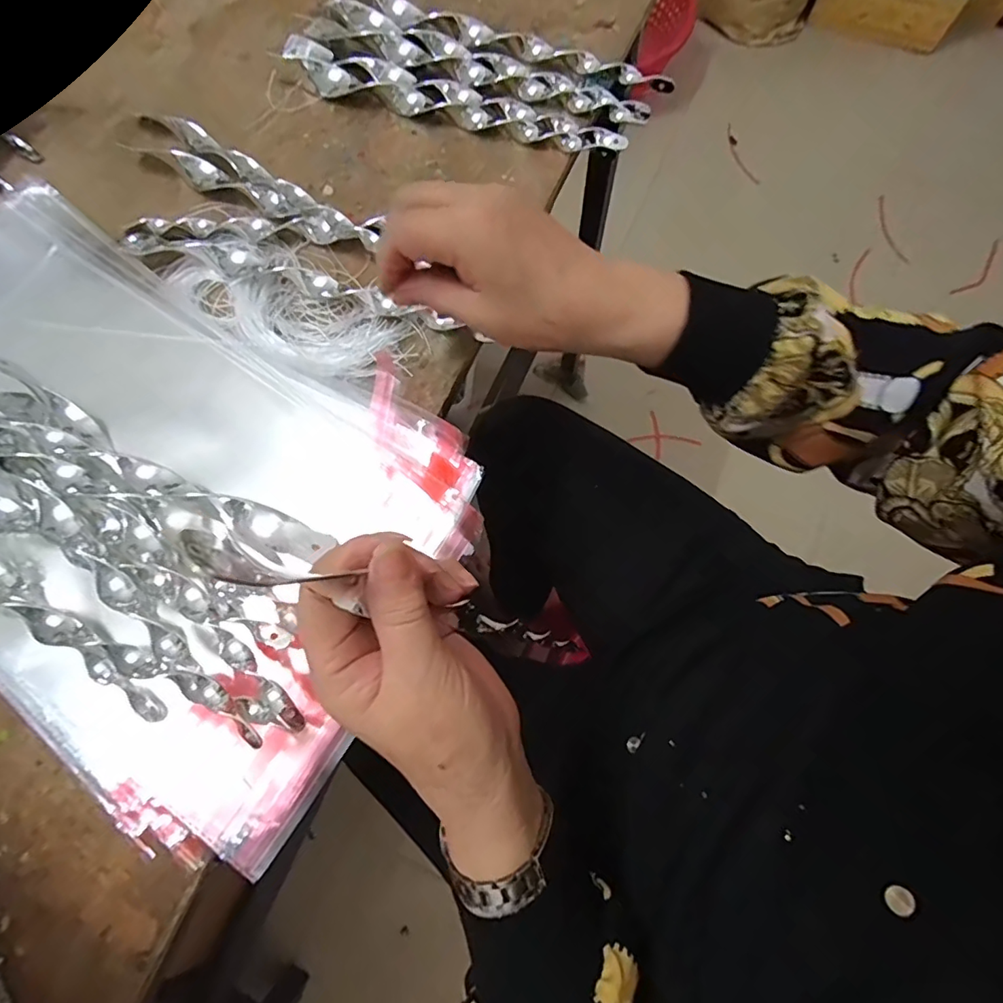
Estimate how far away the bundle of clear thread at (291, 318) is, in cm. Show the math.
Endpoints: (173, 247), (409, 354)
Real span ≈ 18.1 cm
Span in pixels = √((409 - 173)² + (354 - 247)²) = 259 px
Focal length ≈ 520 px
Depth = focal length × real span / span in pixels = 520 × 18.1 / 259 = 36.3 cm
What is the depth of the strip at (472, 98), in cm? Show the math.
Endpoints: (284, 59), (616, 130)
Real span ≈ 26.7 cm
Span in pixels = √((616 - 284)² + (130 - 59)²) = 340 px
Depth = focal length × real span / span in pixels = 520 × 26.7 / 340 = 40.8 cm
